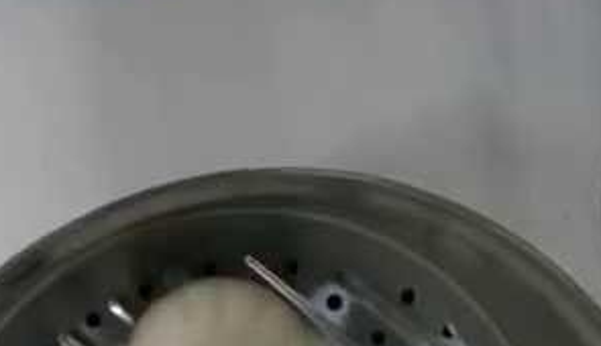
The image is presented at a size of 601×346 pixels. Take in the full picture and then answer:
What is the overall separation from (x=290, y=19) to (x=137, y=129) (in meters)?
0.130

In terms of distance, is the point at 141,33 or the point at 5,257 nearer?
the point at 5,257

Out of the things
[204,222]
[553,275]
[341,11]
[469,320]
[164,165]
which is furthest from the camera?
[341,11]

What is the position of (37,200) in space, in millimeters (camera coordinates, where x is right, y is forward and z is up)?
(-166, 405, -17)

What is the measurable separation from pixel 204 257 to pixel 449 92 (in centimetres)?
27.6

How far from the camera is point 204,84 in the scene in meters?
0.448

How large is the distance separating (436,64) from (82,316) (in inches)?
12.86

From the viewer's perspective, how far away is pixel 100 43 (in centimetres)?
43.4

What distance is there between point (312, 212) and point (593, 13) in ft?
1.178

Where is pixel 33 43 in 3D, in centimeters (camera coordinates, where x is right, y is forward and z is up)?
(-17.1, 42.1, 8.3)

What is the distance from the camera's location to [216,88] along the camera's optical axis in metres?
0.450

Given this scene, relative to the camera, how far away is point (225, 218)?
0.279 m

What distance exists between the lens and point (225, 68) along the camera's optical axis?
45.4cm

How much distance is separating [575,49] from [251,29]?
24.2 cm

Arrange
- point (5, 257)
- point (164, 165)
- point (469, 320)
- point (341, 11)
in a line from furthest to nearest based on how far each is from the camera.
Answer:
point (341, 11), point (164, 165), point (5, 257), point (469, 320)

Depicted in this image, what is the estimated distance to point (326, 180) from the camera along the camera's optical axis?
0.224 metres

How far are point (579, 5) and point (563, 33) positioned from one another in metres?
0.026

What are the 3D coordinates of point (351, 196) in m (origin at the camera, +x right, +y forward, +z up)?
(0.017, 0.236, -0.009)

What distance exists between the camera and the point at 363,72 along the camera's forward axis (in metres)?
0.480

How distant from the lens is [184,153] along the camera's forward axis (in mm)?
436

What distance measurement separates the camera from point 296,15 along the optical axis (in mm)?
474

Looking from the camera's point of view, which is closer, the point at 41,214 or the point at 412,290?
the point at 412,290
